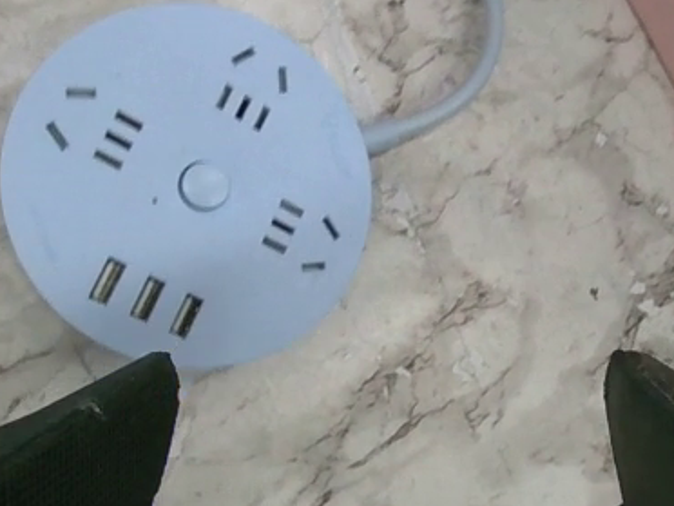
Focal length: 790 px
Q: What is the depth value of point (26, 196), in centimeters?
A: 22.1 cm.
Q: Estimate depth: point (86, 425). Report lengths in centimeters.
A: 11.2 cm.
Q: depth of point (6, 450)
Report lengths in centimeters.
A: 9.8 cm.
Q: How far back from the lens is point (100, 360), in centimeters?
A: 25.4 cm.
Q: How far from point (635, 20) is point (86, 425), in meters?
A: 0.307 m.
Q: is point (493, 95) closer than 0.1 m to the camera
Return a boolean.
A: False
